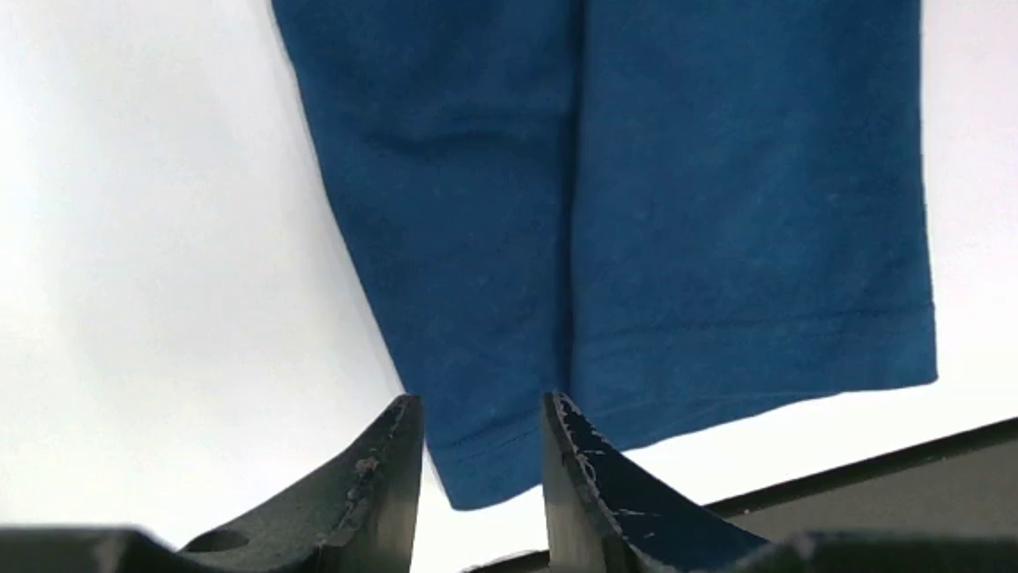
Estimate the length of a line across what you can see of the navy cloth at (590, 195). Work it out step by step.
Real size ≈ 18.4 cm
Opposite edges: (332, 205), (921, 183)
Apparent size = √((921 − 332)² + (205 − 183)²) = 589 px
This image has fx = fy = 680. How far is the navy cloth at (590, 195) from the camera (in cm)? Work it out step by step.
Distance = focal length × real size ÷ apparent size = 680 × 18.4 ÷ 589 = 21.2 cm
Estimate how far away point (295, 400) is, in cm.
23.2
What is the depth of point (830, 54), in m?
0.200
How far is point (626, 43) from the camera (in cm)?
19.7
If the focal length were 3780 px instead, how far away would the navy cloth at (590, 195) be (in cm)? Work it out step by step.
Distance = focal length × real size ÷ apparent size = 3780 × 18.4 ÷ 589 = 118.1 cm
